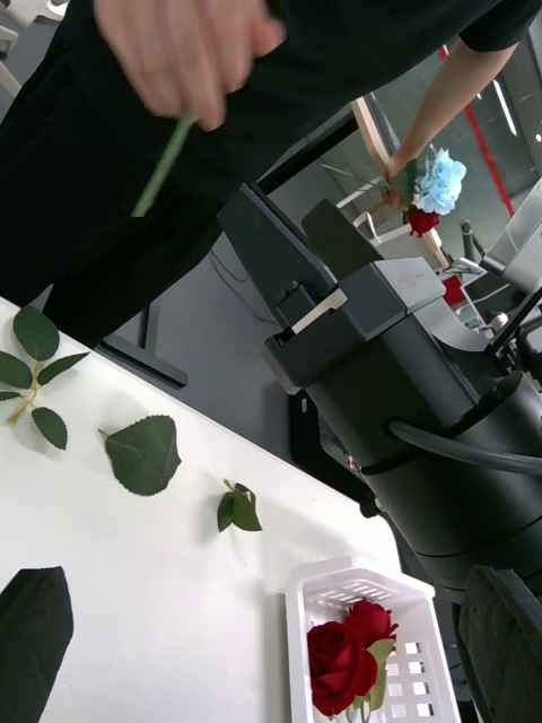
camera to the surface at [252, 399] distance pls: 2.24 metres.
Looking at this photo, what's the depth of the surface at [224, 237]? 2.76 metres.
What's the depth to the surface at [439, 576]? 0.18 metres.
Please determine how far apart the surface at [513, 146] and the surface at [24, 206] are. 6.99 metres.
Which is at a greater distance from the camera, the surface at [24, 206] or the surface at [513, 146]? The surface at [513, 146].
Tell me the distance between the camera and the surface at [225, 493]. 0.59 metres.
